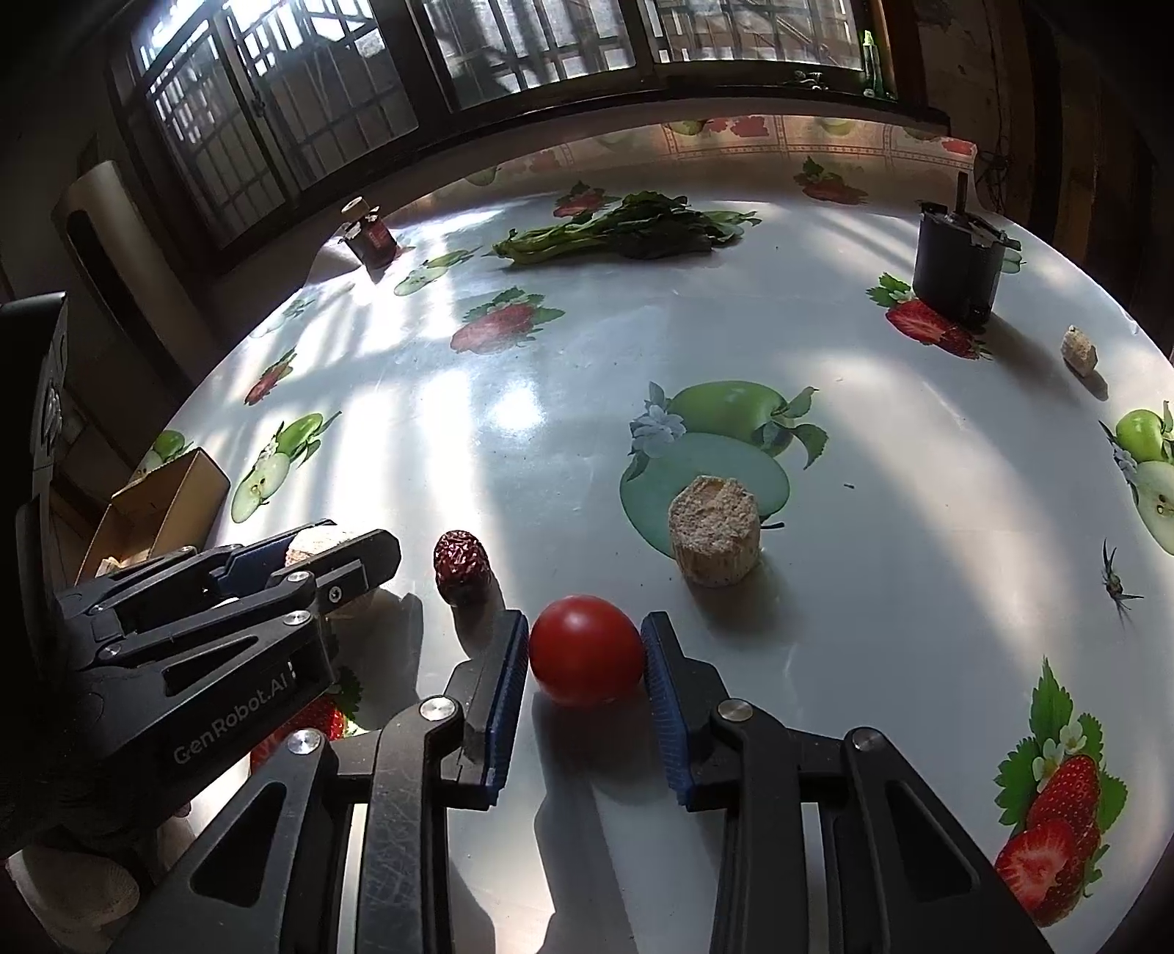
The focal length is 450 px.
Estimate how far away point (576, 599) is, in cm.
11.6
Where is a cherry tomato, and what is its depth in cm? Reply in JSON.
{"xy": [585, 647], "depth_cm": 10.5}
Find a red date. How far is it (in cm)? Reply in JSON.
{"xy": [458, 558], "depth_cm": 14.1}
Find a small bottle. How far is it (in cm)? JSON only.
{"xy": [365, 233], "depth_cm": 45.7}
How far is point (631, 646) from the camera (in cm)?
10.8
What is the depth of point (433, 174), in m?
0.949
